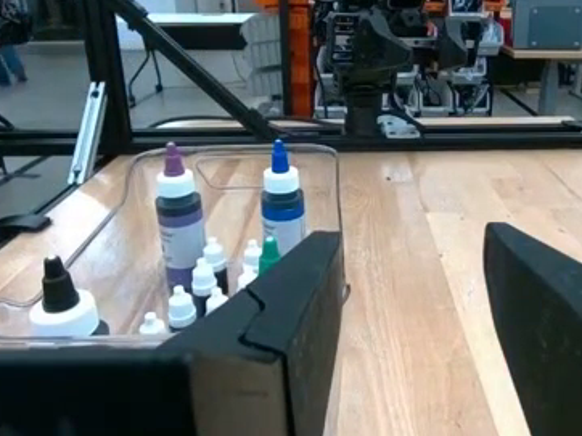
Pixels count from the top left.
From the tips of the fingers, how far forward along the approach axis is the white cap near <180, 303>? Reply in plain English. Measured along the approach axis, the fingertips are short of the white cap near <180, 303> by 195 mm.
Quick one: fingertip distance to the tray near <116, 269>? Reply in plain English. Straight-line range from the fingertips to the tray near <116, 269>: 436 mm.
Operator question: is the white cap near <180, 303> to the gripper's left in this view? Yep.
